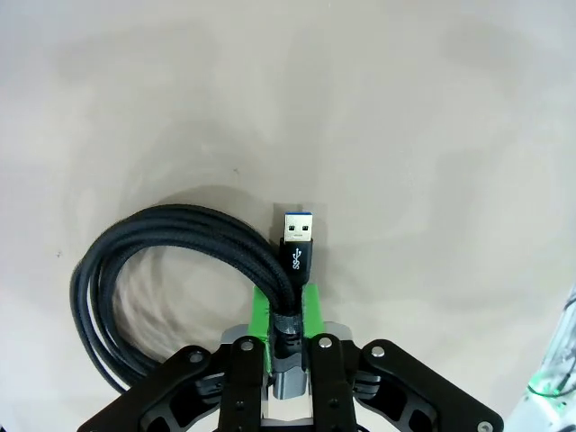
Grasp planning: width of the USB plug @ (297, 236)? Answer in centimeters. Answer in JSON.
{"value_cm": 1.4}
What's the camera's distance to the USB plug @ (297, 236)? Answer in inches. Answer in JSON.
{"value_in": 5.7}
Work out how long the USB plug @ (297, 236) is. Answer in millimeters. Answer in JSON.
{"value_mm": 34}
